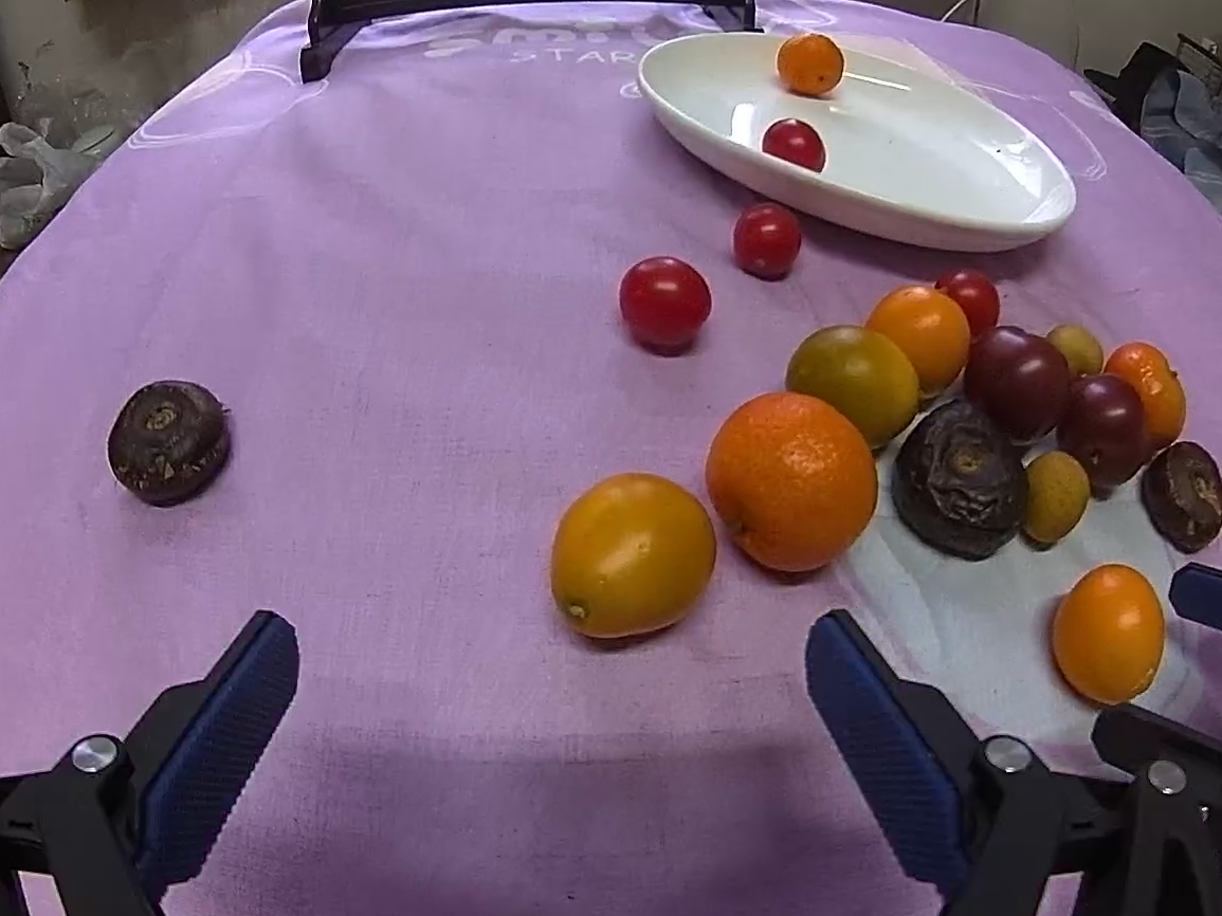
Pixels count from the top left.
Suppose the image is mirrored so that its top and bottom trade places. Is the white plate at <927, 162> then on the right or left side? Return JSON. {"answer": "right"}
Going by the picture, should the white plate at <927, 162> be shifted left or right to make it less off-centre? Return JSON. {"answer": "left"}
